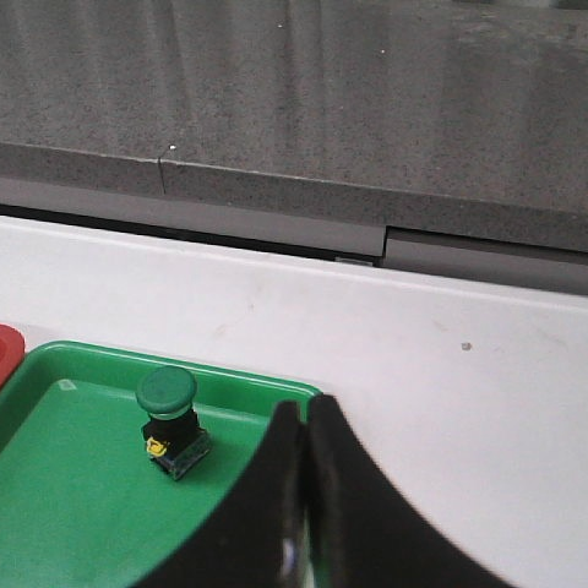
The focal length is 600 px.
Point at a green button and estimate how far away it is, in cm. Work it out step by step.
Pixel: (165, 391)
Edge pixels: (149, 411), (189, 371)
Apparent size = √((189 − 149)² + (411 − 371)²) = 57 px
Real size ≈ 3.7 cm
Depth = focal length × real size / apparent size = 600 × 3.7 / 57 = 38.9 cm
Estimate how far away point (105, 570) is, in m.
0.379
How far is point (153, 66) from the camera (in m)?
0.762
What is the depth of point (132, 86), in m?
0.715
